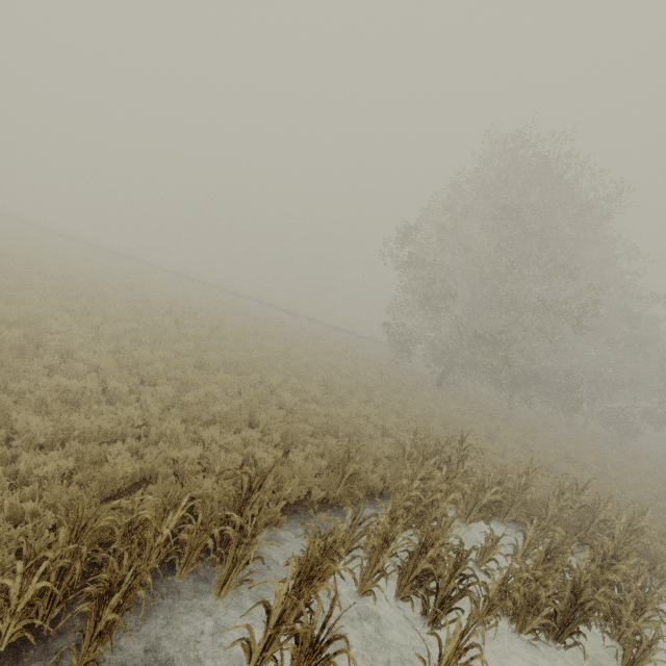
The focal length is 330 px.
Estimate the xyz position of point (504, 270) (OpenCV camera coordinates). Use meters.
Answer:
(9.10, -3.35, 17.70)

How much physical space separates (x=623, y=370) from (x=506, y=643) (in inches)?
1249

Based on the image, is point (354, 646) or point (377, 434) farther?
point (377, 434)

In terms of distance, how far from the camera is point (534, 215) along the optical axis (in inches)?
763

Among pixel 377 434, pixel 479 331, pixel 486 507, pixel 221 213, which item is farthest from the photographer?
pixel 221 213

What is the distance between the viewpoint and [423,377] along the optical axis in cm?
2739

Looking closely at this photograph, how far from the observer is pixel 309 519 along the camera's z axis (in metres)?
6.81

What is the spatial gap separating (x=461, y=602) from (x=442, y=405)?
14.2 m

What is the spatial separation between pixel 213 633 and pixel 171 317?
13.9 m

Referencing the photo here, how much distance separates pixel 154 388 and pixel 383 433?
8.08 meters

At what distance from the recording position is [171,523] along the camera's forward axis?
4.31 m

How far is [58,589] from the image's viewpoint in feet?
11.5

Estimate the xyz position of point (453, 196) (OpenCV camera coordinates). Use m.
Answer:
(8.33, -9.48, 23.08)

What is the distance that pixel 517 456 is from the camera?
14.7 m

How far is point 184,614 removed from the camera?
4336mm

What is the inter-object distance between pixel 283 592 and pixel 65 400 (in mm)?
6640

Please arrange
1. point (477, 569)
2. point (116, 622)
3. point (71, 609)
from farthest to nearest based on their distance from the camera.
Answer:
point (477, 569)
point (71, 609)
point (116, 622)

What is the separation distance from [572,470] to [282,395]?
45.0ft

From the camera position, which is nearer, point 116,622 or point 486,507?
point 116,622

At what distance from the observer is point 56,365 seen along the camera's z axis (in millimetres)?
8586

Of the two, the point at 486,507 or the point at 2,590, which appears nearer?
the point at 2,590

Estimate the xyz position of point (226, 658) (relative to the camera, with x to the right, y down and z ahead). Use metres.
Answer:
(-1.31, 3.99, 4.09)

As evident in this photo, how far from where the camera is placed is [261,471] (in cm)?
739
